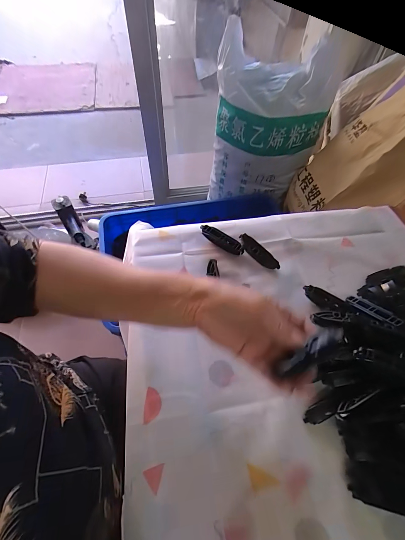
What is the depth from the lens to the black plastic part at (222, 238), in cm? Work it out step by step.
Edge pixels: (200, 228), (243, 252)
Actual size across the view ≈ 8.2 cm
Size in the image = √((243 - 200)² + (252 - 228)²) = 49 px
Focal length ≈ 270 px
Depth = focal length × actual size / size in the image = 270 × 8.2 / 49 = 45.2 cm
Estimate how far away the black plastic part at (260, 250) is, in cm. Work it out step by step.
Edge pixels: (239, 235), (278, 269)
Actual size across the view ≈ 8.3 cm
Size in the image = √((278 - 239)² + (269 - 235)²) = 52 px
Depth = focal length × actual size / size in the image = 270 × 8.3 / 52 = 43.1 cm
